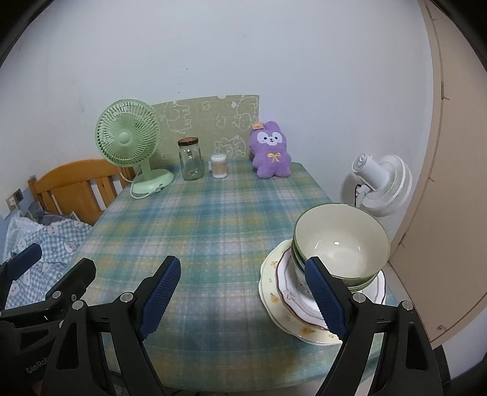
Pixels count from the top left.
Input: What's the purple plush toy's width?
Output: Roughly 0.118 m.
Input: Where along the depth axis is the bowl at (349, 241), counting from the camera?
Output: Roughly 0.230 m.
